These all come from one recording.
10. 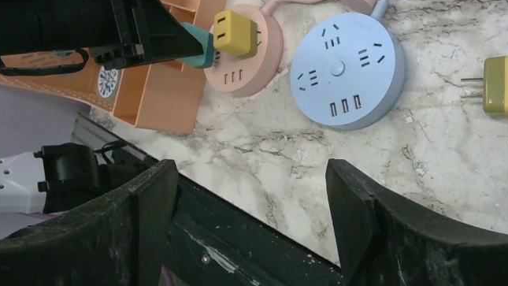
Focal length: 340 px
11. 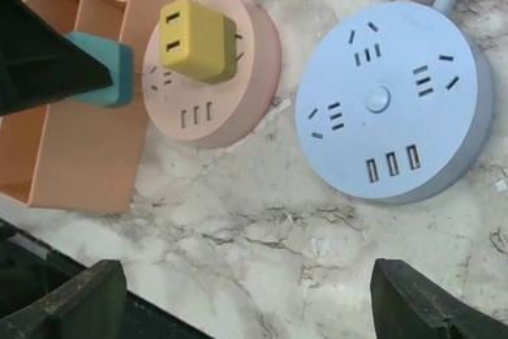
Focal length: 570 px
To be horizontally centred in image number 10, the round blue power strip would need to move left.
